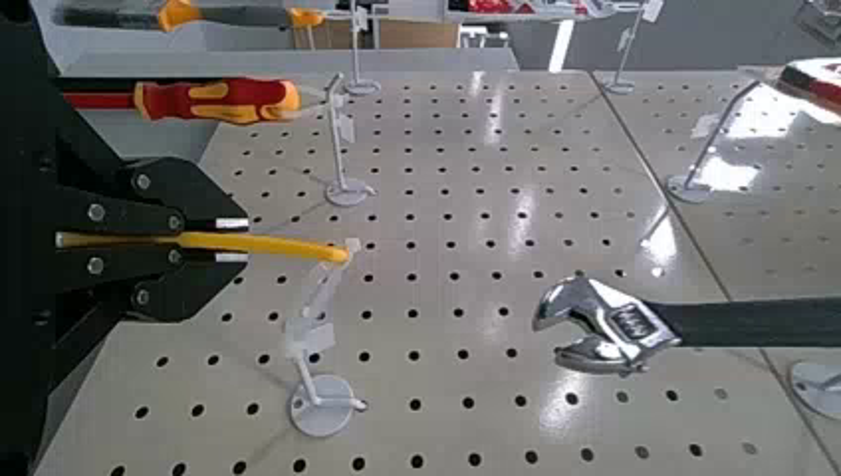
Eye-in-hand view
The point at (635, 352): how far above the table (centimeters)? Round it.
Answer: 9 cm
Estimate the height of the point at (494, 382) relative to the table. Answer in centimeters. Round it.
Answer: 0 cm
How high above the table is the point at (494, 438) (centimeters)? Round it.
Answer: 0 cm
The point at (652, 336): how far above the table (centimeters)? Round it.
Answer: 9 cm
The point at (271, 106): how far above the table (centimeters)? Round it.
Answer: 9 cm
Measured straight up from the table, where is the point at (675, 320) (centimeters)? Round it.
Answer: 9 cm
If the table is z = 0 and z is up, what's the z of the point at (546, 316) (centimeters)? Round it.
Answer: 9 cm
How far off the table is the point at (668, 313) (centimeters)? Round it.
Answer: 9 cm
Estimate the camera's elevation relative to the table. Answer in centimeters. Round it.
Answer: 23 cm
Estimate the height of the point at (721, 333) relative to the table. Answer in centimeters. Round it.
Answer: 9 cm
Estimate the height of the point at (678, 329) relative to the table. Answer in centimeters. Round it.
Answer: 9 cm
